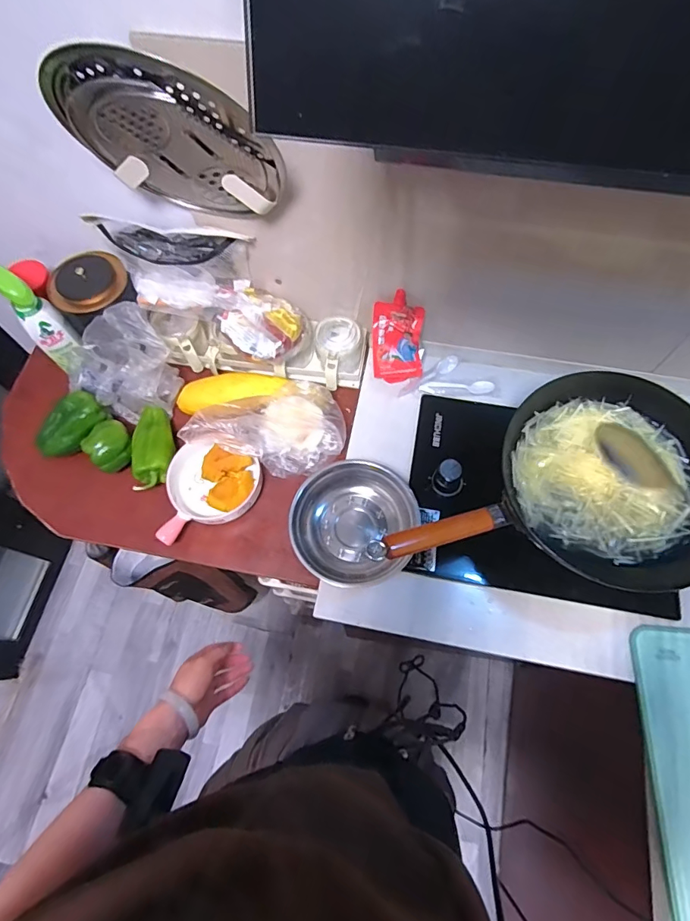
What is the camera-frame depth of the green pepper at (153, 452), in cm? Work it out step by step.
Opposite edges: (152, 406), (150, 489)
Physical size across the view ≈ 13.9 cm
Size in the image = sqrt((152 - 150)^2 + (489 - 406)^2) = 83 px
Focal length ≈ 460 px
Depth = focal length * physical size / size in the image = 460 * 13.9 / 83 = 77.0 cm
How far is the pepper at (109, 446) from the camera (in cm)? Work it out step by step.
Opposite edges: (110, 418), (109, 473)
Physical size across the view ≈ 9.3 cm
Size in the image = sqrt((110 - 109)^2 + (473 - 418)^2) = 55 px
Depth = focal length * physical size / size in the image = 460 * 9.3 / 55 = 77.8 cm
